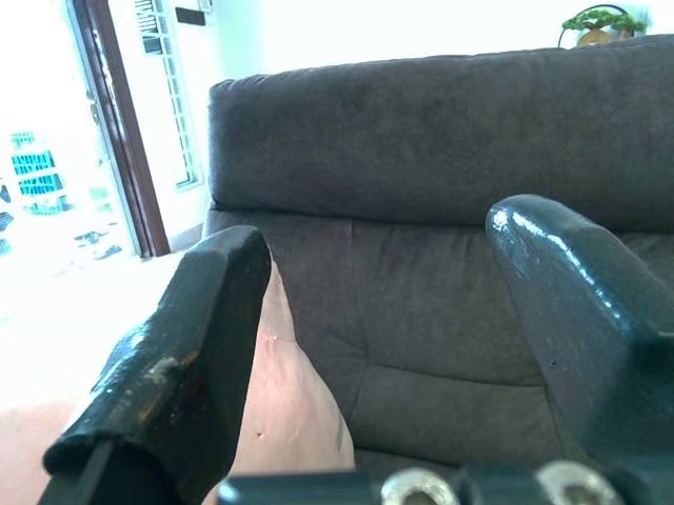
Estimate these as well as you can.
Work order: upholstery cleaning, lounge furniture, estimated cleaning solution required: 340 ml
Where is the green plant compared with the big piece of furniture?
The plant is behind the top of the sofa's backrest, at the upper right.
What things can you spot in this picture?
Sofa, black gripper jaws, bare skin, doorway, blue baskets, small plant.
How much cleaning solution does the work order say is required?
The work order says 340 ml of cleaning solution is required.
Can you tell me which is farther away, the surface at column 504, row 88 or the surface at column 276, row 345?
the surface at column 504, row 88
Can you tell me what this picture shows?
A pair of black gripper jaws is held in front of a dark sofa in a bright room, with part of someone's bare skin behind the left jaw and an open doorway at the left.
